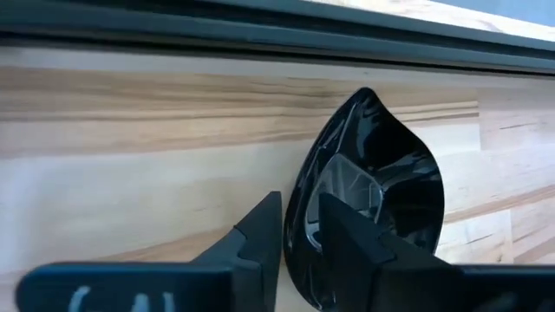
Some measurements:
Operator: So in this frame, is the dark rail seen at (277,39) off to the right or the left of the gripper?
(A) right
(B) left
Robot: B
Operator: Is the glossy black leaf-shaped mini plate seen at (373,187) positioned on the right or on the left of the dark rail seen at (277,39), as seen in the image?
(A) left
(B) right
Robot: B
Operator: Is the glossy black leaf-shaped mini plate seen at (373,187) down or up from the dark rail seen at (277,39) as it appears in the image?
(A) down
(B) up
Robot: A
